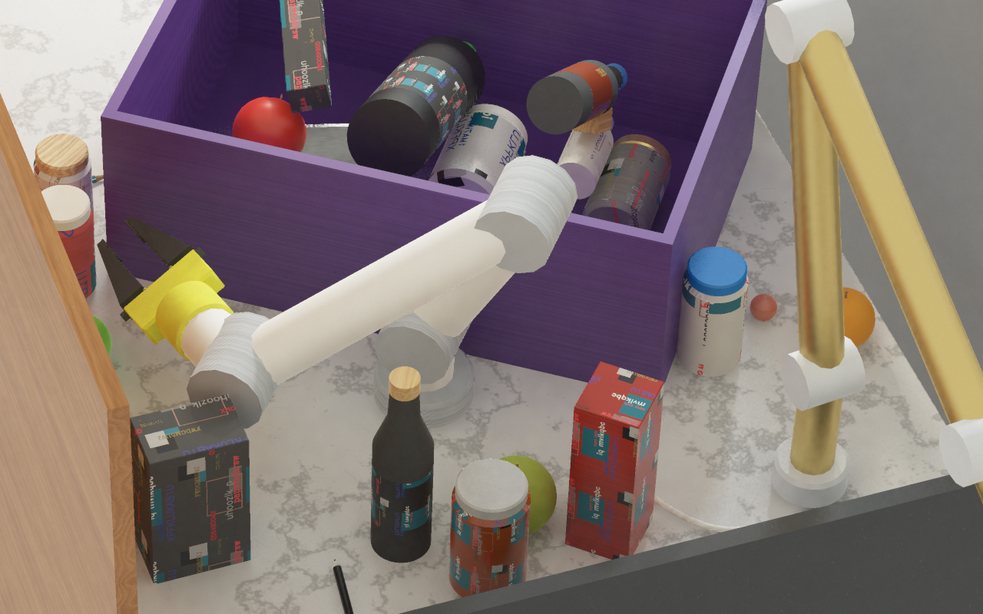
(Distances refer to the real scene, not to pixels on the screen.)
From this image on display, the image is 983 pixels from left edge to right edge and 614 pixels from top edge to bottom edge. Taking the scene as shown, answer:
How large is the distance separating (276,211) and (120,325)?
0.218 metres

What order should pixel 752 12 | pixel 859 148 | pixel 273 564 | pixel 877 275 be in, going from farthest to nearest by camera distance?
pixel 877 275
pixel 752 12
pixel 273 564
pixel 859 148

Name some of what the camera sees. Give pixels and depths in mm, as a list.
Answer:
- jar (631, 183): 4355 mm

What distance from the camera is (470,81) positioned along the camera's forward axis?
4361 millimetres

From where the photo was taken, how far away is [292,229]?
4.220 m

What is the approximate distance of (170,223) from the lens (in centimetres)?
426.6

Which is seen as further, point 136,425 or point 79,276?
point 79,276

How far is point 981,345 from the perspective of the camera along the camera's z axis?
4.414 metres

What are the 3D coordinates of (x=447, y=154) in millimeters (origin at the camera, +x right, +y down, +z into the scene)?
(-47, -162, 4374)

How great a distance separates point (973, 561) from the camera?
4.057m

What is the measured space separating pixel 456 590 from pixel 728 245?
1.905ft

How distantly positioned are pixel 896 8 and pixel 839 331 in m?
0.555

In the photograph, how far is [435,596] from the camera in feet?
13.238

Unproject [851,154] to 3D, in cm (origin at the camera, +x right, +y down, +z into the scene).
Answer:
(32.9, -13.9, 377.6)

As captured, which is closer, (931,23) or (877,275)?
(931,23)

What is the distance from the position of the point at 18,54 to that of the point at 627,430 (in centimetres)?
99.8

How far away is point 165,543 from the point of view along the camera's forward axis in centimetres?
399.7

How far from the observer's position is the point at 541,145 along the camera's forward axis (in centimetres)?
449.9
